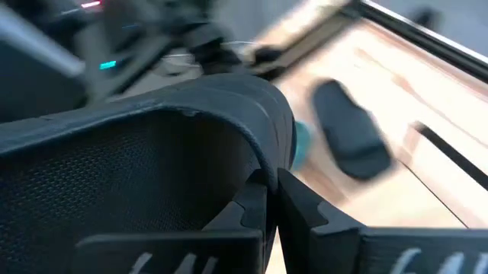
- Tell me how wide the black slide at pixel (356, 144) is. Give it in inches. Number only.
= 3.4
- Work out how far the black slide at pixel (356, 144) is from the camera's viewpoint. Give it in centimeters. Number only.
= 43.5
